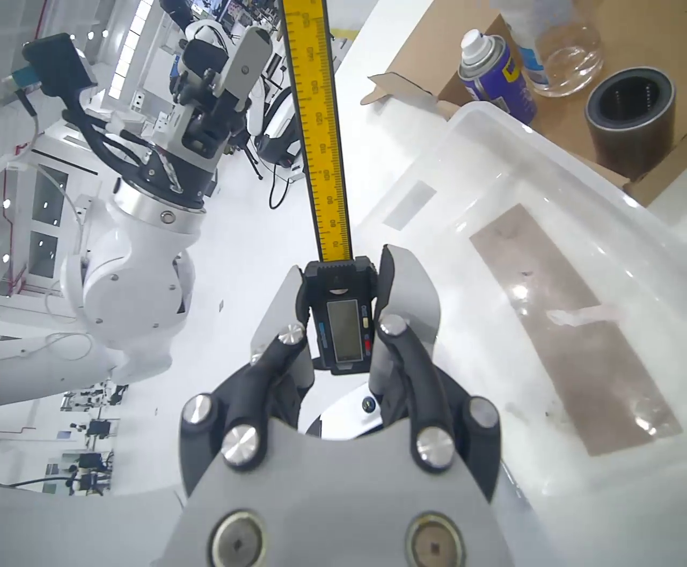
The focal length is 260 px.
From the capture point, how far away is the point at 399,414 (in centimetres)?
7.1

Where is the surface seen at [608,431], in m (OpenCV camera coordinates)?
(0.193, 0.115, 0.170)

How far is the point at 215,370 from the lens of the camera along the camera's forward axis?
265.4 cm

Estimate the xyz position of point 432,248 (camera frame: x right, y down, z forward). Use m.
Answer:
(0.112, -0.031, 0.319)

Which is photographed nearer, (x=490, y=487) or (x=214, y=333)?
(x=490, y=487)

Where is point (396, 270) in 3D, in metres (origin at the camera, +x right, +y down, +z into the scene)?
(0.022, -0.001, 0.103)

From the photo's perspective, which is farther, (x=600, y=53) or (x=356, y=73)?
(x=356, y=73)

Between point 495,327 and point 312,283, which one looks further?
point 495,327

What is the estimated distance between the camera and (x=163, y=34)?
3.97 m

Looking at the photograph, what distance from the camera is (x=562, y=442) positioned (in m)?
0.19

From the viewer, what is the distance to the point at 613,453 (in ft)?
0.54

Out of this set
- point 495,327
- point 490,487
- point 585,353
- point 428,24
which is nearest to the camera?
point 490,487

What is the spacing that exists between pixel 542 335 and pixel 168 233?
1.127 feet

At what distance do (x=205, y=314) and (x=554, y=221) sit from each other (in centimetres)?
378.4

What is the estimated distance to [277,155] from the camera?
232.4 cm

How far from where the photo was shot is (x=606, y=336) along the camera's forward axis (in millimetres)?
183

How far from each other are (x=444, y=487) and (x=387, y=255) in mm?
83

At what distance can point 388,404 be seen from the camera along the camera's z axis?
7.9 cm

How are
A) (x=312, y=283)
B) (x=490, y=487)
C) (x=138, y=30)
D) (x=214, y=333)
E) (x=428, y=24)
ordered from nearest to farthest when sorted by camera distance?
(x=490, y=487), (x=312, y=283), (x=428, y=24), (x=214, y=333), (x=138, y=30)

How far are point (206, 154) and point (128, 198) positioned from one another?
7.4cm

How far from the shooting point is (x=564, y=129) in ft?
0.77

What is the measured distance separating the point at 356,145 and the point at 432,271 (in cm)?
32.4

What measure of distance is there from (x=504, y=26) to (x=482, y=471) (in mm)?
385
